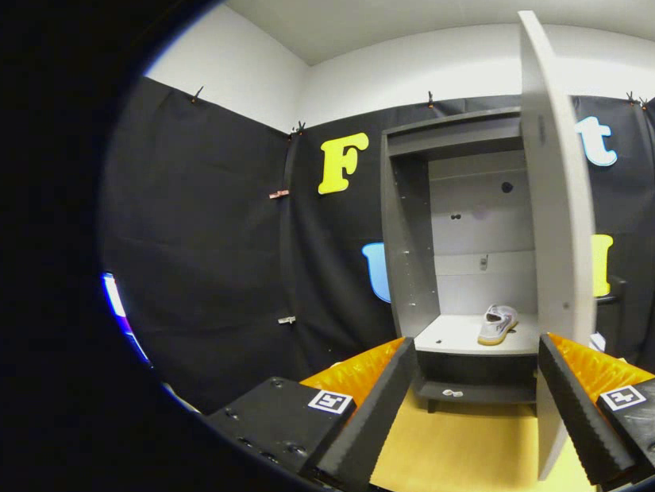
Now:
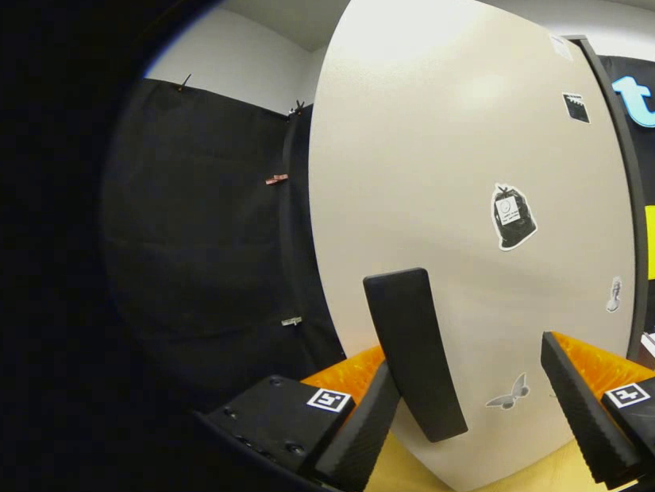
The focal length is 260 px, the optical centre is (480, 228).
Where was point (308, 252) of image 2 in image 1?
[305, 260]
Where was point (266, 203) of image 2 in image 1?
[270, 215]
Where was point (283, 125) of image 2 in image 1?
[284, 143]
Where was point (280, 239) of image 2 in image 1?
[281, 248]
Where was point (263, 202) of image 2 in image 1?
[267, 213]
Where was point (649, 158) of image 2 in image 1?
[602, 192]
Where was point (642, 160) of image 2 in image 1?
[596, 194]
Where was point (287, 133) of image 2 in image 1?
[289, 152]
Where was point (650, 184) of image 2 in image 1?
[601, 215]
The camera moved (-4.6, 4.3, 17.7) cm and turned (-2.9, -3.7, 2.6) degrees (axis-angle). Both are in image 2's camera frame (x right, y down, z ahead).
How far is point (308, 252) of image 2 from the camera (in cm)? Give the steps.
Match in image 1: (305, 260)
Lens distortion: too large to triangulate
Depth by eye: about 80.1 cm
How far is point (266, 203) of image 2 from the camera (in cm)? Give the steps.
Match in image 1: (270, 215)
Lens distortion: too large to triangulate
Depth by eye: about 74.0 cm
